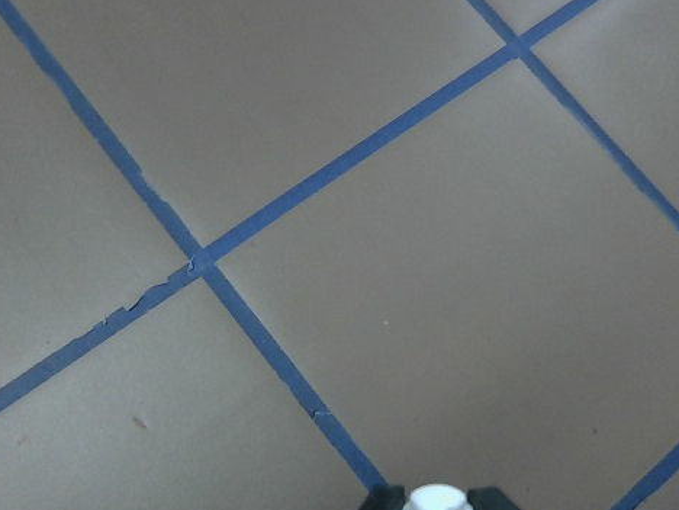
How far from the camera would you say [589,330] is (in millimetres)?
373

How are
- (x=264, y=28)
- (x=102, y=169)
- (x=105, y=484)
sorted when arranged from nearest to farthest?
(x=105, y=484) → (x=102, y=169) → (x=264, y=28)

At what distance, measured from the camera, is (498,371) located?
0.36m

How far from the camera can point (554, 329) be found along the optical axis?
1.220ft

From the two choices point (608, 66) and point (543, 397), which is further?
point (608, 66)

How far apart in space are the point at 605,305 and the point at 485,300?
0.07m

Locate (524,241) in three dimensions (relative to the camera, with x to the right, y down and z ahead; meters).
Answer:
(0.108, -0.008, 0.387)

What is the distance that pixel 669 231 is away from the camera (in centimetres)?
39.5

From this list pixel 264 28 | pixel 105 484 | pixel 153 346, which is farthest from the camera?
pixel 264 28

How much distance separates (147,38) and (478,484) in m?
0.32

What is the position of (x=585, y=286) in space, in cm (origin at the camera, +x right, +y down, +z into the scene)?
(14.2, 1.8, 38.1)

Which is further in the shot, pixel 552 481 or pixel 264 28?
pixel 264 28

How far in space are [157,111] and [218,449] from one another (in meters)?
0.19

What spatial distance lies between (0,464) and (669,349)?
35.9 cm

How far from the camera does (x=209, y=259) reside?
1.225 ft

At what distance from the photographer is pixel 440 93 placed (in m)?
0.41

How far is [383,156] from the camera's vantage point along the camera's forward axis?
0.40 metres

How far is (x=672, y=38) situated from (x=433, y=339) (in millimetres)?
263

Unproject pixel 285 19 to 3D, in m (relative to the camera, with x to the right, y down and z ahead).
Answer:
(-0.033, -0.145, 0.422)

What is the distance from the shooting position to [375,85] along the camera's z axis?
41.3cm

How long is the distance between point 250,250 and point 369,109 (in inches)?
4.43

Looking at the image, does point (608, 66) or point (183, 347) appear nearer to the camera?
point (183, 347)

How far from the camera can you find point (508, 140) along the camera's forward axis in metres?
0.41
